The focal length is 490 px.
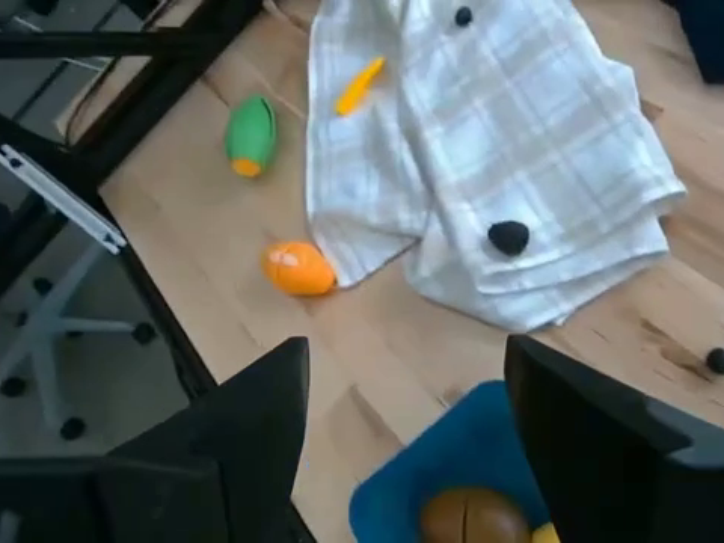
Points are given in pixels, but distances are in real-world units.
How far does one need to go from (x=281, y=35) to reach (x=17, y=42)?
26.0cm

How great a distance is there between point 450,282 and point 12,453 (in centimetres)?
198.5

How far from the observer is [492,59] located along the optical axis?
1.308ft

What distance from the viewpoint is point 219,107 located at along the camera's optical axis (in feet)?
1.84

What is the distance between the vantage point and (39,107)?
95.33 inches

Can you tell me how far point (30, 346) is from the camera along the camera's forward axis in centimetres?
168.7

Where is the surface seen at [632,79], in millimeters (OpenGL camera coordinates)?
(186, 132, -332)

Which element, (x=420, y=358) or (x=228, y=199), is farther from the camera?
(x=228, y=199)

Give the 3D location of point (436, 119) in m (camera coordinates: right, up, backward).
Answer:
(0.063, 0.128, -0.412)

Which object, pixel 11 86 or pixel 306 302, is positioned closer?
pixel 306 302

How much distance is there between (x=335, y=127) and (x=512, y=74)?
6.57 inches

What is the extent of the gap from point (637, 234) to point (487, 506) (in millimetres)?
193

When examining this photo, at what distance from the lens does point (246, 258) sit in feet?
1.54

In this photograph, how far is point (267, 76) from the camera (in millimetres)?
545

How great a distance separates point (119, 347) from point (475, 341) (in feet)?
5.28

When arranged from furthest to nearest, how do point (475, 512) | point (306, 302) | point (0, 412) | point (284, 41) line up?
1. point (0, 412)
2. point (284, 41)
3. point (306, 302)
4. point (475, 512)

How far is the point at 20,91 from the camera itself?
2.47 meters

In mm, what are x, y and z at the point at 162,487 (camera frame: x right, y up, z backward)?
(-19, -20, -45)

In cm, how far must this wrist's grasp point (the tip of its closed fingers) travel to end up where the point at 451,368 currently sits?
25.6

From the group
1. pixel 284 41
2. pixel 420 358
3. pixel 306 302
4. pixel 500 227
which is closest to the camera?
pixel 500 227

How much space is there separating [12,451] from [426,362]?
195.0 cm

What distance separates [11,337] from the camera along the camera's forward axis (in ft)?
6.22

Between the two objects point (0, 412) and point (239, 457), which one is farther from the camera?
point (0, 412)

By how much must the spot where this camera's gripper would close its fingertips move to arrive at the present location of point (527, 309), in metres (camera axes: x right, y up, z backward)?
(0.101, -0.007, -0.224)

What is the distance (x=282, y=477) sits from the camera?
0.08 meters

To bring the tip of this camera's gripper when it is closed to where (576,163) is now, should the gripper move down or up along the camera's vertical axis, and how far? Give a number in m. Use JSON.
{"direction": "up", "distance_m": 0.094}

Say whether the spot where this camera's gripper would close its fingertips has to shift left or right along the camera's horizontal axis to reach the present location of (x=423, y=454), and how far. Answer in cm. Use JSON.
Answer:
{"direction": "right", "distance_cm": 2.4}
